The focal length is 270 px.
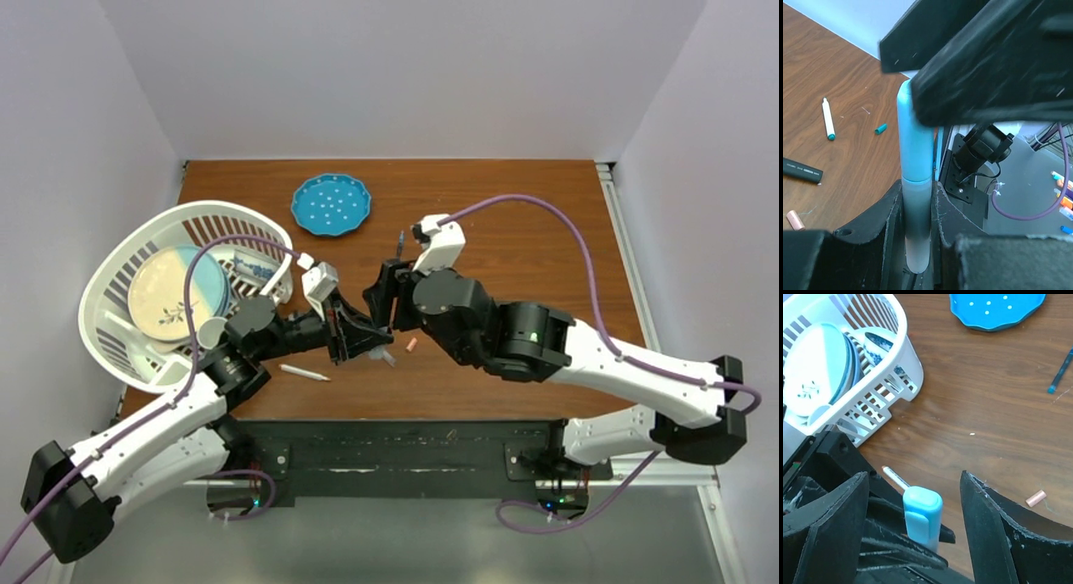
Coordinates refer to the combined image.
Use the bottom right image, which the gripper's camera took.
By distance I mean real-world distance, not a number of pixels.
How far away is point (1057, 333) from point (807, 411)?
514 mm

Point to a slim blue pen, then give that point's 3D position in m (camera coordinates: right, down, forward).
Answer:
(1065,364), at (0.234, -0.127, 0.463)

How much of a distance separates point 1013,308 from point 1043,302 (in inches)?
2.24

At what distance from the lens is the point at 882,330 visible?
0.598m

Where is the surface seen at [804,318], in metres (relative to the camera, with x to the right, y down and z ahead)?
(-0.274, -0.268, 0.581)

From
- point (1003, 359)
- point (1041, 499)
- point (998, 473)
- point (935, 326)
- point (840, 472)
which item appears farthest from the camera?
point (935, 326)

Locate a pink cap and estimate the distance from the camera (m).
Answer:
[1035,498], 0.412 m

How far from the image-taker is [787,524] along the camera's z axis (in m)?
0.075

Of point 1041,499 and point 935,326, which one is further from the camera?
point 935,326

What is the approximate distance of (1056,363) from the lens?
477 millimetres

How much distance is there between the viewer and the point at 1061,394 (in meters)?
0.457

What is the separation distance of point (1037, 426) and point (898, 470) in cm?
26.2

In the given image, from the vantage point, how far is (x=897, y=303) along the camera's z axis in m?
0.425

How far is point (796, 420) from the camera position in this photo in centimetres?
58.8

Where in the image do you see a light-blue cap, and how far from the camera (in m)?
(922, 516), 0.151 m

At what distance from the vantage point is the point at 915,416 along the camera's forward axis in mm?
540

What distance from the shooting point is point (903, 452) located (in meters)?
0.524

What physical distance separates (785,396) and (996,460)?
0.483 m

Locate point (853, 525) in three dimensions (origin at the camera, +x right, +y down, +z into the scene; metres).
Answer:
(-0.033, 0.038, 0.114)

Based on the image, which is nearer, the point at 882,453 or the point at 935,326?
the point at 882,453
